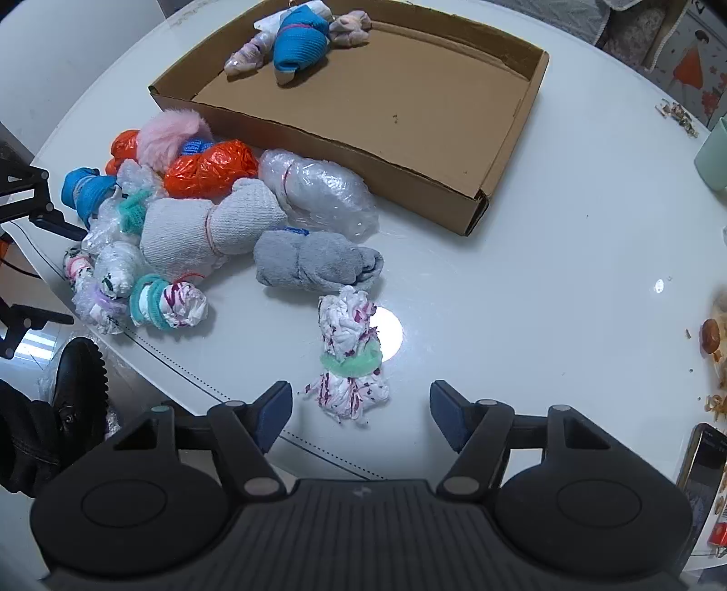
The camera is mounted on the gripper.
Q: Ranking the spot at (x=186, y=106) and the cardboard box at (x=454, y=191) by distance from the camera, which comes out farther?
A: The spot at (x=186, y=106) lies farther out.
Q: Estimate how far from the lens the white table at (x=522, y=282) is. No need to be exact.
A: It's roughly 7in from the lens.
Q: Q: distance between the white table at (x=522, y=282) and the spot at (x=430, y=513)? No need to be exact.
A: roughly 6in
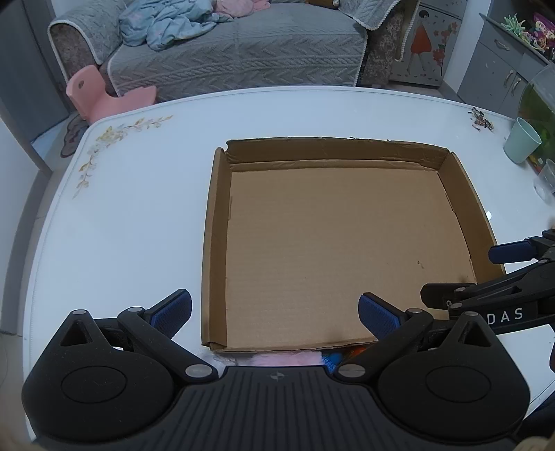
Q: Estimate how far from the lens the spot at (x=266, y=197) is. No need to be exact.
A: It's roughly 12in from the lens.
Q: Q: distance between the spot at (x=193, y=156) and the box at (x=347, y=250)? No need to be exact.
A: roughly 10in
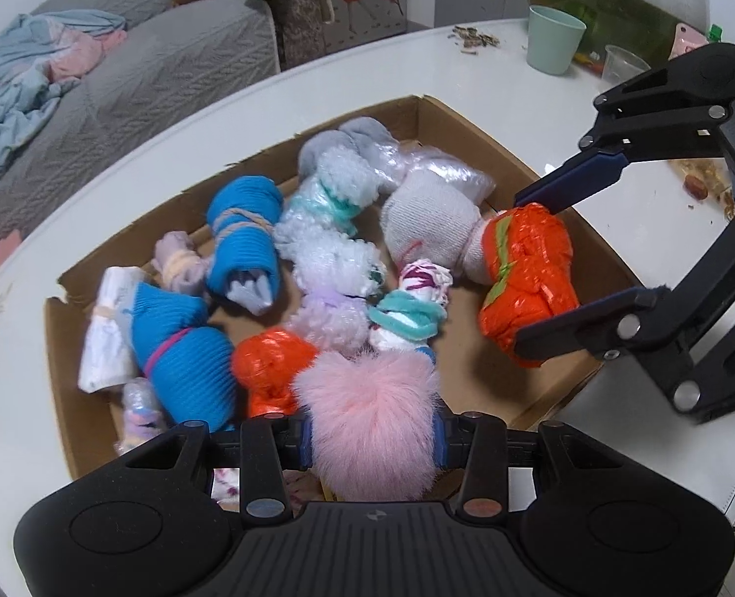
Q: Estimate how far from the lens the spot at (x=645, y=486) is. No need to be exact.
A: It's roughly 2in from the lens.
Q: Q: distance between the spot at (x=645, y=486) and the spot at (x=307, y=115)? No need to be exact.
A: roughly 13in
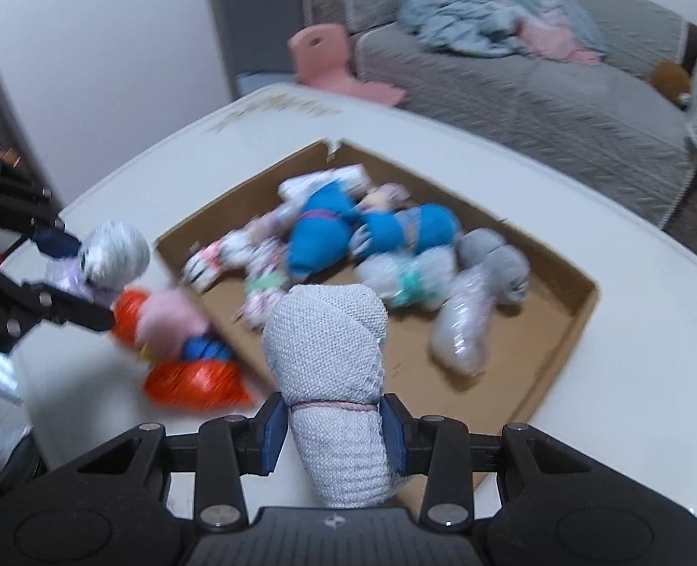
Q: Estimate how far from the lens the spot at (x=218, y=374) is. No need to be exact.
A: It's roughly 9in from the lens.
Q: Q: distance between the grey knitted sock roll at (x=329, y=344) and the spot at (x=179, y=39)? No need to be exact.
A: roughly 50in
